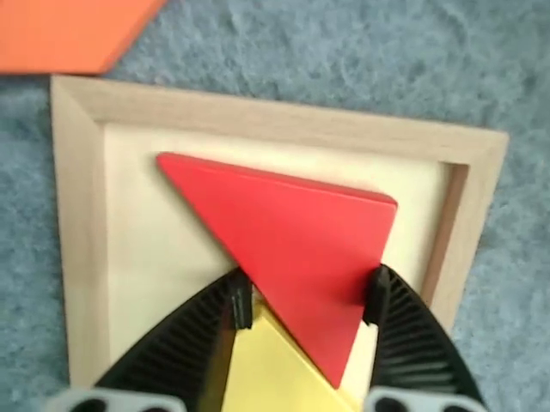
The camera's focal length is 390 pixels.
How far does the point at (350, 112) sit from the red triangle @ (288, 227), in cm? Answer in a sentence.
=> The distance from the red triangle @ (288, 227) to the point at (350, 112) is 3.7 cm.
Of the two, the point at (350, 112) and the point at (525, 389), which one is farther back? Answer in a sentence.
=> Of the point at (350, 112) and the point at (525, 389), the one sitting further away is the point at (525, 389).
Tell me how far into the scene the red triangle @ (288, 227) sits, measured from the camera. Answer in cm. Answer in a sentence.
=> From the lens, the red triangle @ (288, 227) is about 11.1 cm away.
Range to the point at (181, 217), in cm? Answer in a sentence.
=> The scene depth at the point at (181, 217) is 11.7 cm.
